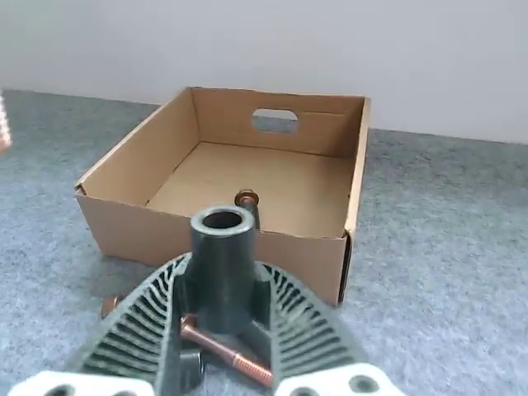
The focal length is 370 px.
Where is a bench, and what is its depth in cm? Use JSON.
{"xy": [437, 273], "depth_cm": 26.3}
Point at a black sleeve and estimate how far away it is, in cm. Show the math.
Location: (220, 264)
Endpoints: (220, 206), (220, 333)
Size in pixels = 333 − 206 = 127 px
Physical size ≈ 3.8 cm
Distance = focal length × physical size ÷ size in pixels = 370 × 3.8 ÷ 127 = 11.1 cm
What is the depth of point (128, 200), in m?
0.307
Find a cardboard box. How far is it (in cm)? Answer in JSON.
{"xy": [169, 233], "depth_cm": 23.6}
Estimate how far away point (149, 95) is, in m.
0.491
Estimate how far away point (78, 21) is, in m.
0.458
